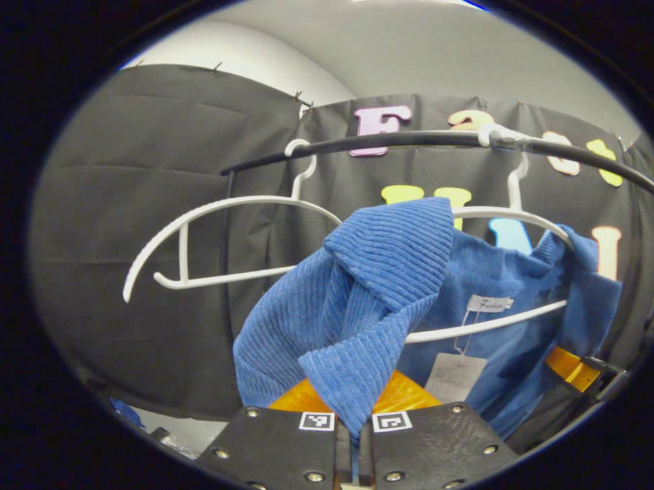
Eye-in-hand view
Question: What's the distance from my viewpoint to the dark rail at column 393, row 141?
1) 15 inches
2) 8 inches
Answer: 2)

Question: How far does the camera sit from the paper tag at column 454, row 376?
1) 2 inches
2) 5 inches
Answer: 2)

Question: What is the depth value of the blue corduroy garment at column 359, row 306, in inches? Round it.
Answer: 4 inches.

